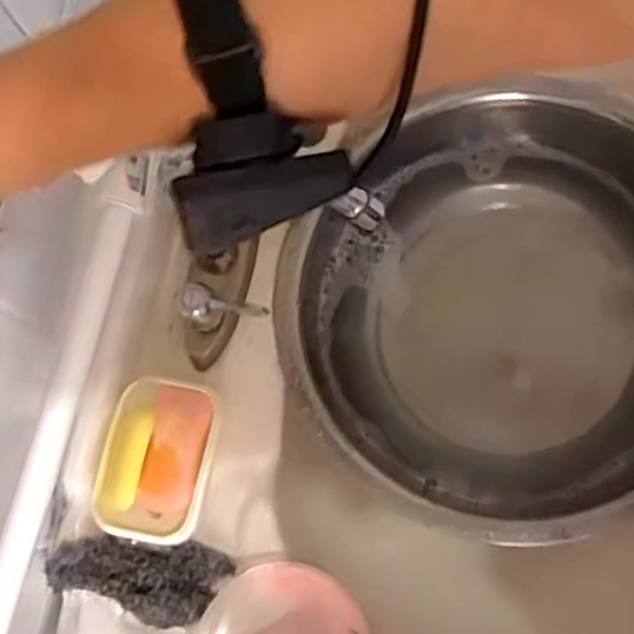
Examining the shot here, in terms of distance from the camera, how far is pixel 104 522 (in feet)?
1.849

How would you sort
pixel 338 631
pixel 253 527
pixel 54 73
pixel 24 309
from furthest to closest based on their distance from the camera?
pixel 253 527 > pixel 338 631 > pixel 24 309 > pixel 54 73

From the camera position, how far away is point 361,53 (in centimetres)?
27.8

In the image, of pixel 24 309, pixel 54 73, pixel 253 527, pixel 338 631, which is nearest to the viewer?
pixel 54 73

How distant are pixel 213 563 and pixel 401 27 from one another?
0.431 m

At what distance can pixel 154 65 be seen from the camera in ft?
0.922

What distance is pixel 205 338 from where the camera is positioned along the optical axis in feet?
2.058

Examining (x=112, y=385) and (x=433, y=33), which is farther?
(x=112, y=385)

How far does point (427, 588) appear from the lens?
0.641 metres

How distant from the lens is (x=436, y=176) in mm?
706

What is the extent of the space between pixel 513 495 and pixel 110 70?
472 millimetres

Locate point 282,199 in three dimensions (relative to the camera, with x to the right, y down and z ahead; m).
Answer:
(-0.013, -0.046, 0.303)

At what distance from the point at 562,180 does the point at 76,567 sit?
20.75 inches

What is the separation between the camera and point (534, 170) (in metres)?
0.706

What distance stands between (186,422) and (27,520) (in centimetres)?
12.5

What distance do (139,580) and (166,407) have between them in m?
0.125

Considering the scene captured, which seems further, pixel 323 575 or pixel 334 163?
pixel 323 575

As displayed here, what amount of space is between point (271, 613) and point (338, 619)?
1.94 inches

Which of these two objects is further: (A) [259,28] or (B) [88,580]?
(B) [88,580]

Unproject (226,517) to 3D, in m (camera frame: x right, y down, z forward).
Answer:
(-0.071, 0.161, 0.611)

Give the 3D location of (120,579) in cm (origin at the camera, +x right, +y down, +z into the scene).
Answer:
(-13.9, 18.8, 55.3)

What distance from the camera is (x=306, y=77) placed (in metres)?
0.287

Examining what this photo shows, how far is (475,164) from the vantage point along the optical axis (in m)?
0.706
